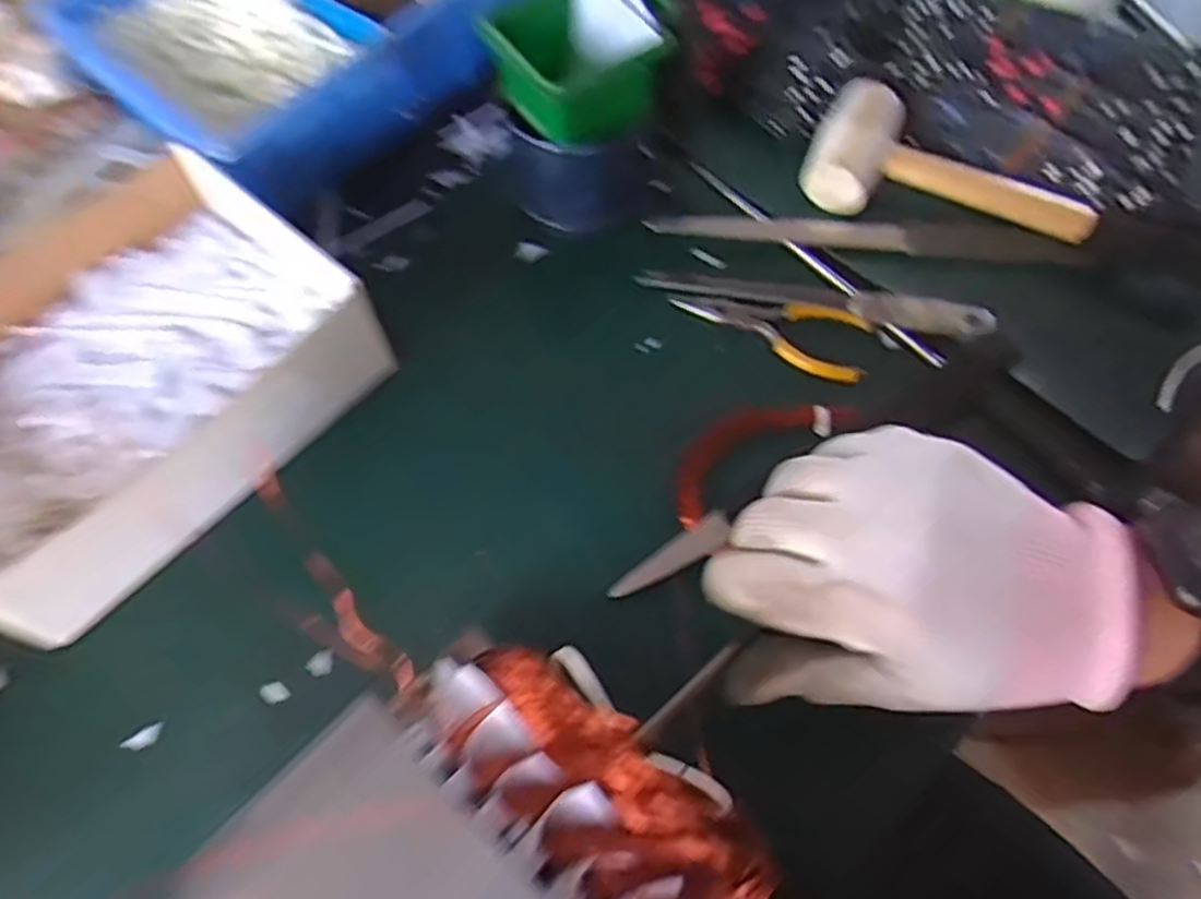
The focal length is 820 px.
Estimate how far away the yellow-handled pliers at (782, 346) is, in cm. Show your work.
Edges: (669, 297), (865, 375)
Real size across the line of sight ≈ 13.0 cm
Size in the image = √((865 − 669)² + (375 − 297)²) = 211 px
Distance from the camera = focal length × real size ÷ size in the image = 820 × 13.0 ÷ 211 = 50.5 cm
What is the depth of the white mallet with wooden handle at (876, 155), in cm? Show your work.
Edges: (836, 95), (1082, 243)
Real size across the line of sight ≈ 18.3 cm
Size in the image = √((1082 − 836)² + (243 − 95)²) = 287 px
Distance from the camera = focal length × real size ÷ size in the image = 820 × 18.3 ÷ 287 = 52.3 cm
